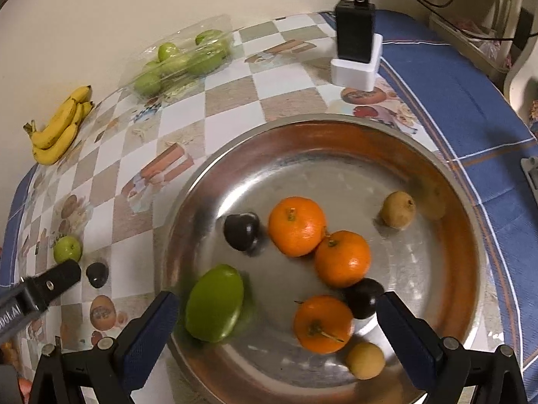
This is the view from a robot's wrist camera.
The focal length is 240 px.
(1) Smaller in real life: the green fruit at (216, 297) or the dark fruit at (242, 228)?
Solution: the dark fruit
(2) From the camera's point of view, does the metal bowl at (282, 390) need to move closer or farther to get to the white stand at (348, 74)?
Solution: farther
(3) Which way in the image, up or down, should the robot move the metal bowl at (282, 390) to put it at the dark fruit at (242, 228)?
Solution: up
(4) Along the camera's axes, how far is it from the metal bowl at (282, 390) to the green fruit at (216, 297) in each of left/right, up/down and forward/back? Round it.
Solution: 2 inches to the left, 3 inches up, 0 inches forward
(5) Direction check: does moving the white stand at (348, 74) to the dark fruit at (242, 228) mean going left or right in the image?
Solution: left
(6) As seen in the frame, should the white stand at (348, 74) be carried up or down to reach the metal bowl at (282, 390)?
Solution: down
